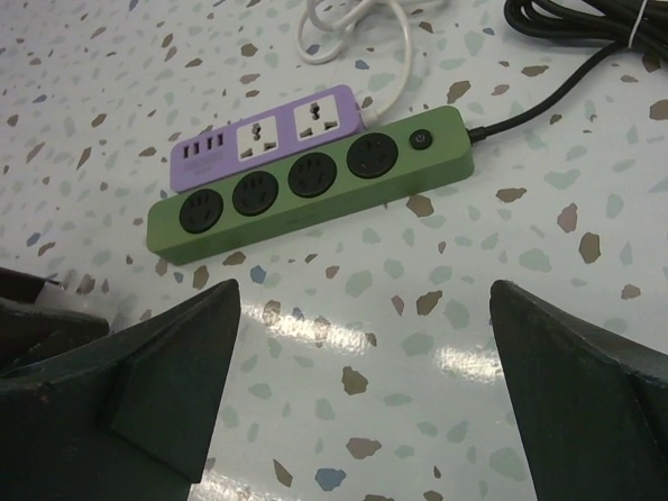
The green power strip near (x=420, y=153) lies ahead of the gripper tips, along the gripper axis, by fifteen centimetres.
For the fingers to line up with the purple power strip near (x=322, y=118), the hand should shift three centimetres left.
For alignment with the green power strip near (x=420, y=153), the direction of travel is right.
